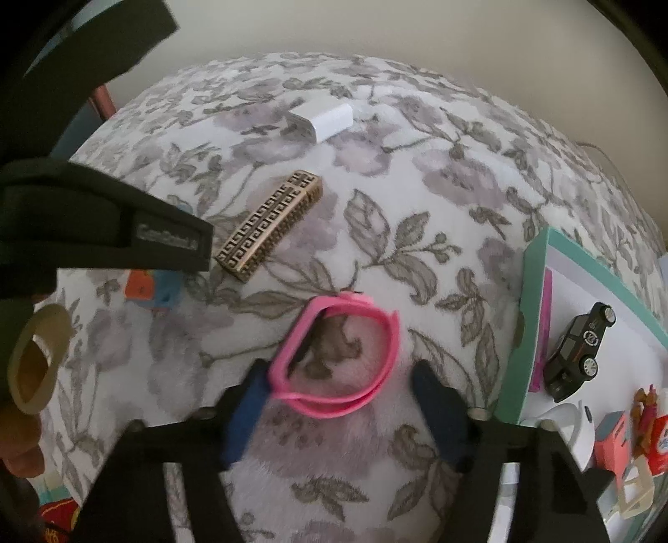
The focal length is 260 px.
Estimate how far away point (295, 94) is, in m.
0.234
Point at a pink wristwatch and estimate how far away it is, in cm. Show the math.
Location: (314, 406)
Edges: (290, 330), (384, 382)
Size in the image = √((384 - 290)² + (382 - 330)²) = 107 px
True size ≈ 5.2 cm
Distance = focal length × true size / size in the image = 260 × 5.2 / 107 = 12.6 cm
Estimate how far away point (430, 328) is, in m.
0.130
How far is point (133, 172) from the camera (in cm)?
19.8
